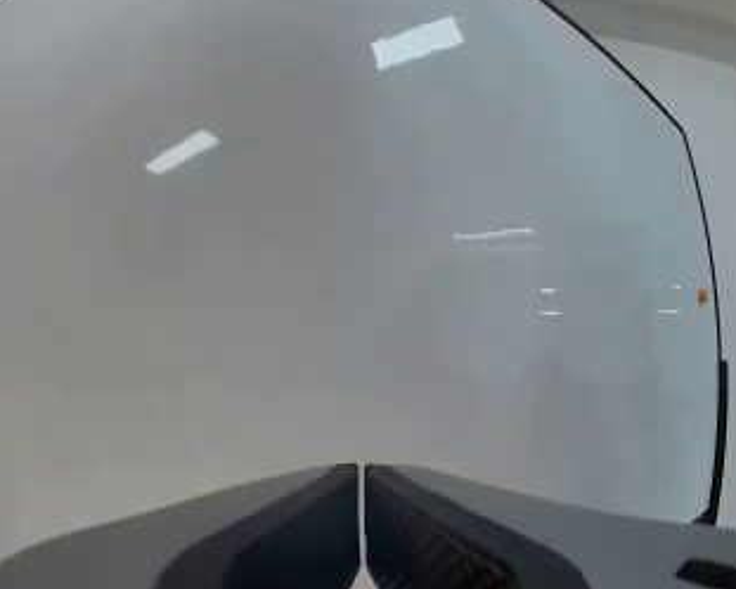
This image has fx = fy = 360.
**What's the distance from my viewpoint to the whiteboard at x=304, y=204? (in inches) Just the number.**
9.5

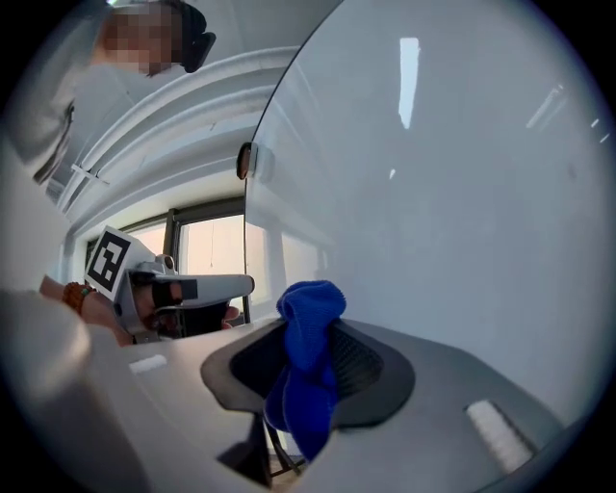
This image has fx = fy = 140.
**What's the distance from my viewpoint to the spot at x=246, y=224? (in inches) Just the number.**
18.3

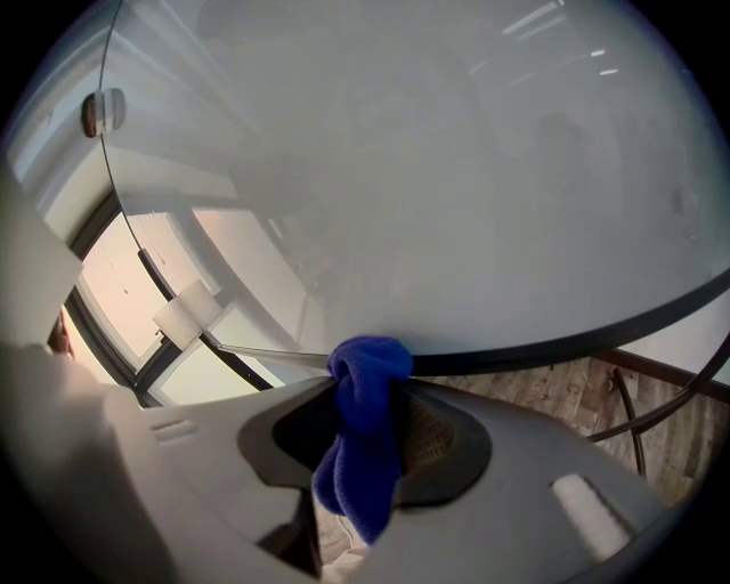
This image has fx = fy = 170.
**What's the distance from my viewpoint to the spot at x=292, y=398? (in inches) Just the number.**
2.2

